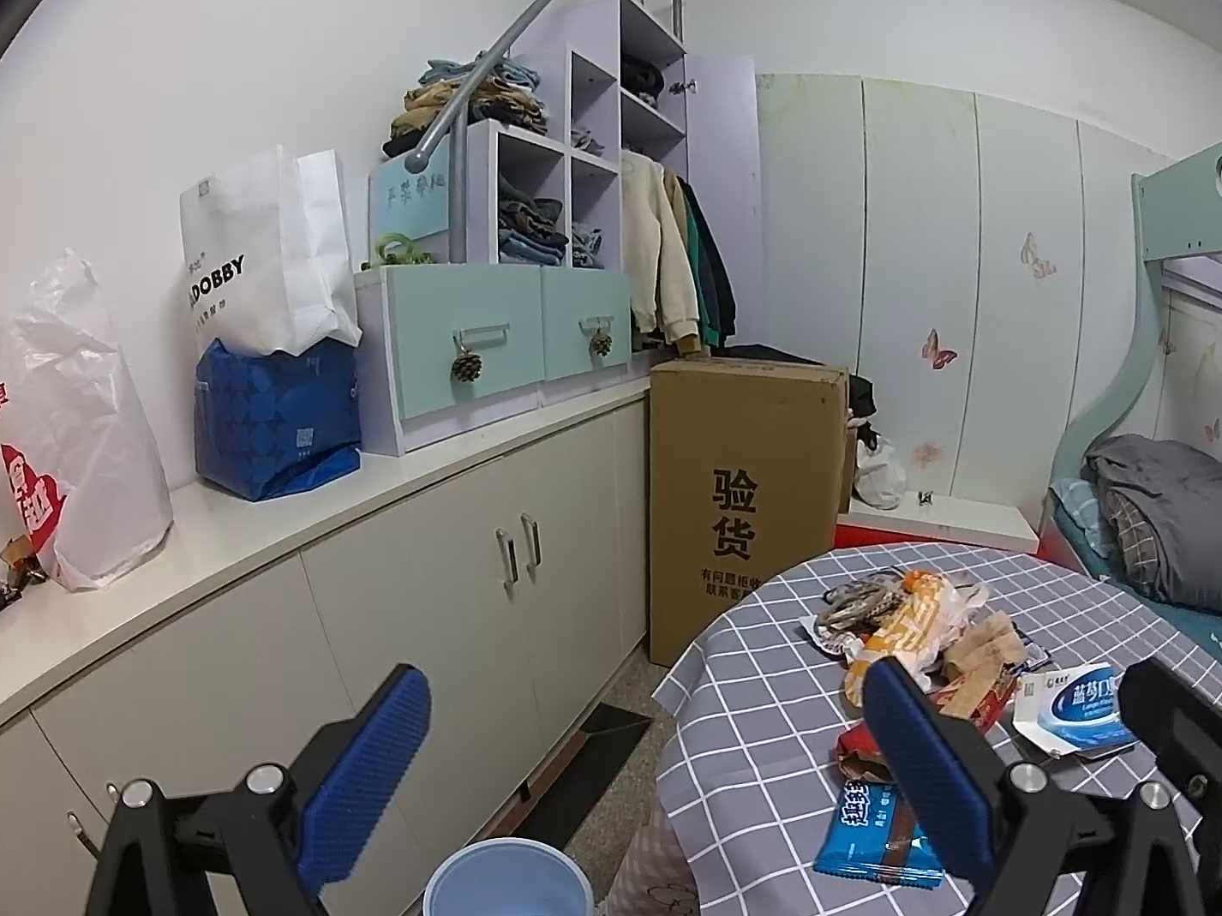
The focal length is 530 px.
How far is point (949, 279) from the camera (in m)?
1.39
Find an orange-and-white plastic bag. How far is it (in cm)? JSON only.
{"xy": [927, 623], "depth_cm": 35.1}
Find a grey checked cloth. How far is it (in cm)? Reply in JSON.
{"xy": [746, 774], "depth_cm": 30.0}
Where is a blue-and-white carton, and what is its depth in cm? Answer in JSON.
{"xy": [1065, 712], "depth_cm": 28.7}
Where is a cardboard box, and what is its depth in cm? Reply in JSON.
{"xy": [746, 441], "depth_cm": 115.8}
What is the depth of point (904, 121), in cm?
122.7
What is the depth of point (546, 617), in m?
1.00
